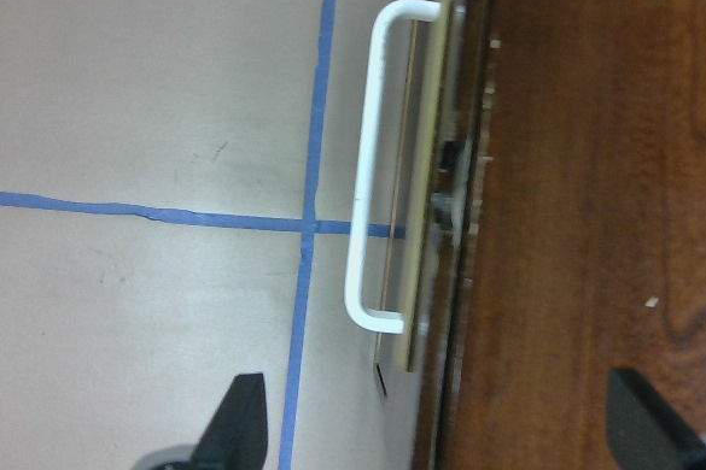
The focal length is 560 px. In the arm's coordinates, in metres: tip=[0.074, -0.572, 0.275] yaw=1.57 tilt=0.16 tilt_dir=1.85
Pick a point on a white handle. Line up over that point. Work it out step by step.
White handle: at (387, 322)
Going straight down, the gripper lands at: (351, 233)
Gap right in the image ≈ 0.007 m
Gap up in the image ≈ -0.028 m
Image right, in the arm's axes = (cos(yaw), sin(yaw)) = (cos(1.57), sin(1.57)) = (0.001, 1.000)
Image up, in the arm's axes = (-sin(yaw), cos(yaw)) = (-1.000, 0.001)
Move = gap right × image right + gap up × image up = 0.007 × (0.001, 1.000) + (-0.028) × (-1.000, 0.001) = (0.028, 0.007) m
New position = tip + move = (0.074, -0.572) + (0.028, 0.007) = (0.102, -0.565) m
Distance to move = √(0.028² + 0.007²) = 0.029 m
Lined up already (within 0.02 m)? 0.029 ≥ 0.02, so no
